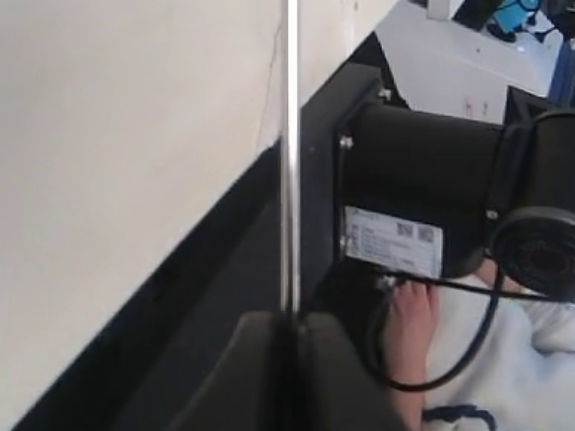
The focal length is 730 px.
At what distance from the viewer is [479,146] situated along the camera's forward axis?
0.410 m

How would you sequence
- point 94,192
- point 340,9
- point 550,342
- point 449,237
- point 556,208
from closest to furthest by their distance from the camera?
1. point 94,192
2. point 556,208
3. point 449,237
4. point 340,9
5. point 550,342

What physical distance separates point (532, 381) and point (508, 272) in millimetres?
878

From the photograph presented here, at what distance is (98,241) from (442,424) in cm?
99.3

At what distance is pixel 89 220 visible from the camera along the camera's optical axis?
253 mm

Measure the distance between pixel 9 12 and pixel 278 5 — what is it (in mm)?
184

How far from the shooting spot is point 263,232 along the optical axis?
0.400m

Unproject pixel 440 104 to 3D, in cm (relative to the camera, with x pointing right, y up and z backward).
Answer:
(33.1, 24.0, -157.2)

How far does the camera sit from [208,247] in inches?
13.62

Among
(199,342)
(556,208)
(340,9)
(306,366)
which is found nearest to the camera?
(306,366)

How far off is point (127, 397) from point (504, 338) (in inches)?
41.48

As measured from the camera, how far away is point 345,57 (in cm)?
47.8

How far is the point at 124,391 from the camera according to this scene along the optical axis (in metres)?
0.297

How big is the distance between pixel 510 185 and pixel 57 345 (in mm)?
257

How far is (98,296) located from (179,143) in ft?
0.233

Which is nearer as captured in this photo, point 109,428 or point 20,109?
point 20,109

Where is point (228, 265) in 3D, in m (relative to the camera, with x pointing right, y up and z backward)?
(-0.030, -0.025, -0.367)

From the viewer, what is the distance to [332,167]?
1.369 feet

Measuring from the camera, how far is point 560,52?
1.531m

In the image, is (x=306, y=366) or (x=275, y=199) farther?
(x=275, y=199)

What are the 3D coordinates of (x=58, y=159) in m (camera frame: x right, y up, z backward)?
(-0.073, 0.018, -0.232)

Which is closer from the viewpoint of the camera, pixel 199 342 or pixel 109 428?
pixel 109 428

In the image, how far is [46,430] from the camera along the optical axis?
0.836 feet
